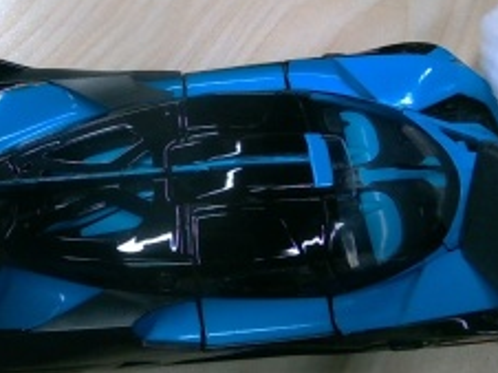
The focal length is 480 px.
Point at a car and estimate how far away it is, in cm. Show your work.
Location: (232, 199)
Opposite edges: (192, 73), (211, 357)
Apparent size = √((211 - 192)² + (357 - 73)²) = 285 px
Real size ≈ 5.9 cm
Depth = focal length · real size / apparent size = 480 · 5.9 / 285 = 9.9 cm
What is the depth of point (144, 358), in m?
0.09
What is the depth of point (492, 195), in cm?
7.5
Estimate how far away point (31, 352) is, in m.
0.08
